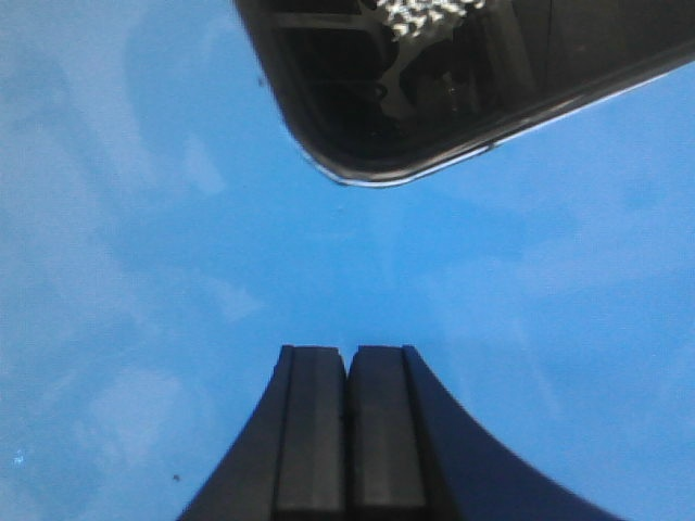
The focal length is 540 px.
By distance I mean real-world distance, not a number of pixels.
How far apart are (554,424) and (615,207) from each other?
90mm

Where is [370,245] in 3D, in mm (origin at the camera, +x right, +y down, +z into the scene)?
(9, 2, 211)

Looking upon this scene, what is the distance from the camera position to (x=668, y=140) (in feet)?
0.661

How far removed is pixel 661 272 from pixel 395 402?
0.535 feet

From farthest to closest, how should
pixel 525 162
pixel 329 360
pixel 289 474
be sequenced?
1. pixel 525 162
2. pixel 329 360
3. pixel 289 474

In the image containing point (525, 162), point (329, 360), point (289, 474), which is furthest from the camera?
point (525, 162)

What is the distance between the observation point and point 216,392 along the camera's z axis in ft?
0.729

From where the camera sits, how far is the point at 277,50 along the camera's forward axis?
0.680 feet

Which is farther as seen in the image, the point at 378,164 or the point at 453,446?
the point at 378,164

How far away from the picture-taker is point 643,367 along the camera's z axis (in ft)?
0.705

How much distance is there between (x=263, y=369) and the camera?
0.220m

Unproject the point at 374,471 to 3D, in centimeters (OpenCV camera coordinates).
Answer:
(0.4, 3.4, 7.9)

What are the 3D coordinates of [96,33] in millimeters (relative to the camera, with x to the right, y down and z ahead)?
(-94, -78, 203)

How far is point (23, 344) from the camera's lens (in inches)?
8.83

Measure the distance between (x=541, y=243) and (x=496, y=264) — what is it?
1.9 cm

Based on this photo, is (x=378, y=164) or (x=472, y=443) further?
(x=378, y=164)

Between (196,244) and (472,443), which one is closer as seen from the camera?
(472,443)

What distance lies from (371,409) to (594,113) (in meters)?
0.161

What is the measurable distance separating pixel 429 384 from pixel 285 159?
132 millimetres

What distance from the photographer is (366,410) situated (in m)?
0.090

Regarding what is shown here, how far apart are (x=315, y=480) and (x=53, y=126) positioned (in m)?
0.191

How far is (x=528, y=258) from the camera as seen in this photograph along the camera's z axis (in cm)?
21.0

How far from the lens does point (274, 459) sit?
0.078 meters
